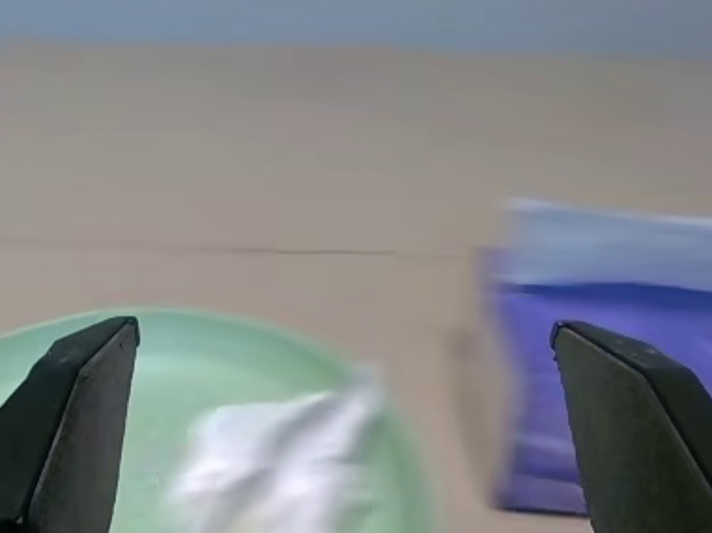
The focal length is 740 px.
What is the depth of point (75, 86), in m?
0.744
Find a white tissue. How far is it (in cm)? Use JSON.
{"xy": [266, 492], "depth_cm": 18.3}
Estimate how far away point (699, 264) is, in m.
0.237
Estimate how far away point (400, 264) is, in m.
0.407
